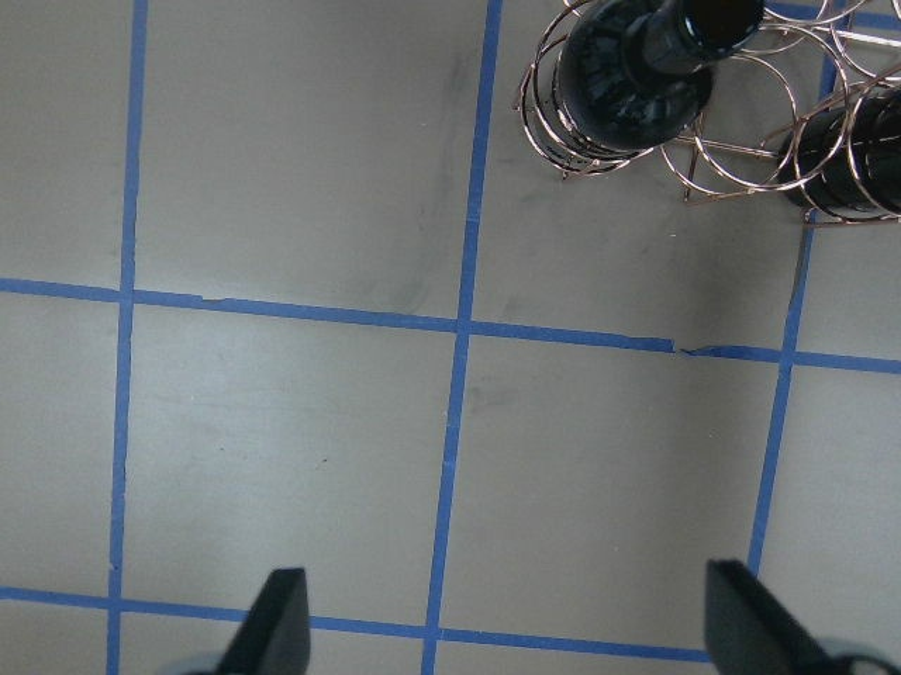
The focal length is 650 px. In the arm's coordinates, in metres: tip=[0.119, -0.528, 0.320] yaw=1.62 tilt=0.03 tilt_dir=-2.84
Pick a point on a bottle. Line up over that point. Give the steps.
Bottle: at (637, 56)
Going straight down, the gripper lands at: (475, 389)
Offset right in the image ≈ 0.064 m
Offset up in the image ≈ 0.164 m
Image right, in the arm's axes = (cos(yaw), sin(yaw)) = (cos(1.62), sin(1.62)) = (-0.049, 0.999)
Image up, in the arm's axes = (-sin(yaw), cos(yaw)) = (-0.999, -0.049)
Move = offset right × image right + offset up × image up = 0.064 × (-0.049, 0.999) + 0.164 × (-0.999, -0.049) = (-0.167, 0.056) m
Goal = tip + move = (0.119, -0.528) + (-0.167, 0.056) = (-0.048, -0.472) m
Distance to move = √((-0.167)² + 0.056²) = 0.176 m
Lined up before moving (within 0.02 m)? 0.176 ≥ 0.02, so no
